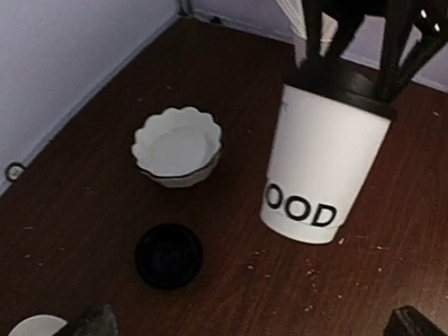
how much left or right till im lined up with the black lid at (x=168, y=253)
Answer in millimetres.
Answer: 108 mm to the left, more or less.
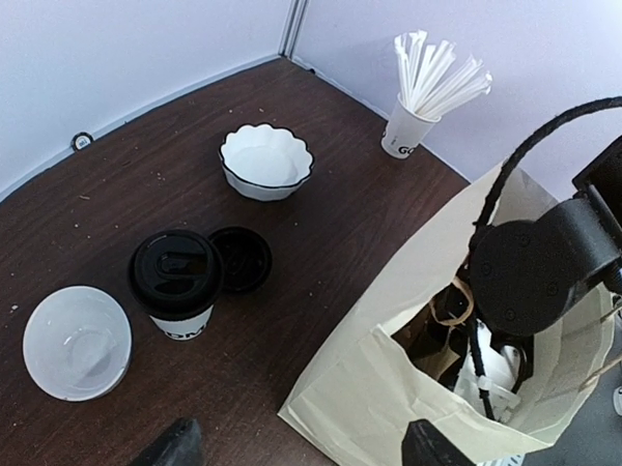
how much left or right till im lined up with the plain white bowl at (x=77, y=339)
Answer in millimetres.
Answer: 244 mm to the left, more or less.
